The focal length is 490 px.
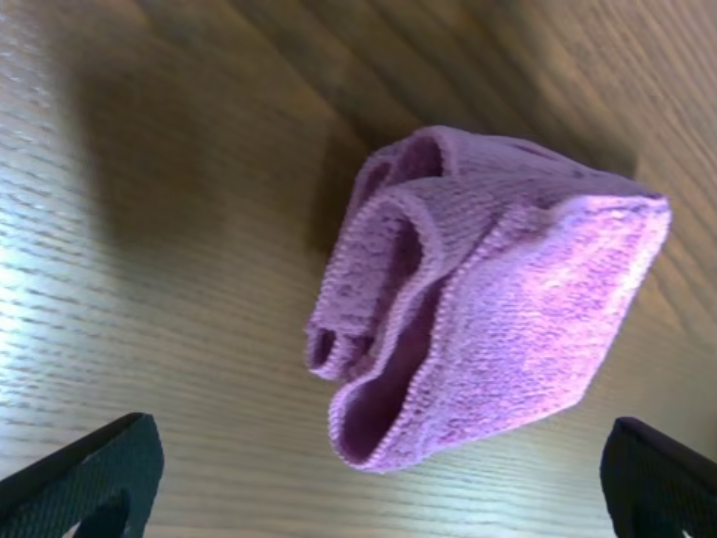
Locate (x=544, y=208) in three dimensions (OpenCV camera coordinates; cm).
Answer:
(5.5, -1.8, 14.1)

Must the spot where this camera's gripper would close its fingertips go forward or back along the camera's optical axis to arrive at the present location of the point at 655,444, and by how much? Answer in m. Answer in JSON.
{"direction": "back", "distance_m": 0.018}

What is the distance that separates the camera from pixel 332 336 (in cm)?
17.0

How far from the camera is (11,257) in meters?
0.13

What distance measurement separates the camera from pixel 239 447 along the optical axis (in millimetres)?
190

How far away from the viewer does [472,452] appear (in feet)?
0.84

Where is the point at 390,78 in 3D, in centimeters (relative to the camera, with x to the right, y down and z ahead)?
(1.1, -6.4, 16.3)

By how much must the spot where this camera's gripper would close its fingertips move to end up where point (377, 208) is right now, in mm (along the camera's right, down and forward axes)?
(2, -49, 30)

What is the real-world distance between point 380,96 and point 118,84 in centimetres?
7.9

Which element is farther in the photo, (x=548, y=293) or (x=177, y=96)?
(x=548, y=293)

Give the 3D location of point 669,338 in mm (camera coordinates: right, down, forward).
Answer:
(204, 46, 308)

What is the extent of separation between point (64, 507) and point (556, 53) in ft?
0.68

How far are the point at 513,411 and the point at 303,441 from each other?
87 mm

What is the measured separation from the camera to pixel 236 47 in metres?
0.14

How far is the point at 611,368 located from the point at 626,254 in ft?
0.45

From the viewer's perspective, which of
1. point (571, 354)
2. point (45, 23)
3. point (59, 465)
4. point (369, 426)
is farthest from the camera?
point (571, 354)

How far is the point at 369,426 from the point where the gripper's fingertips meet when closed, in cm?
7.3

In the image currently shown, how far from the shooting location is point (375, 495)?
0.23 metres

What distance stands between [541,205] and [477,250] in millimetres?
28

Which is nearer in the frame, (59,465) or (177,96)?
(59,465)

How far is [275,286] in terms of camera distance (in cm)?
17.2

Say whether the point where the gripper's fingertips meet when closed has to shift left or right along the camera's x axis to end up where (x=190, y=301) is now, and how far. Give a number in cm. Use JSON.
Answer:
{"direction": "left", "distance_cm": 5.8}

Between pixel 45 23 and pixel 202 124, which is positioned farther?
pixel 202 124

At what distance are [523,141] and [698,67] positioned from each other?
0.394 feet

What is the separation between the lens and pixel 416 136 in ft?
0.48

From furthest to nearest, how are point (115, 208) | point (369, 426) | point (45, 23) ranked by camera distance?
point (369, 426) > point (115, 208) > point (45, 23)

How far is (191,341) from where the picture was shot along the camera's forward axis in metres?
0.17
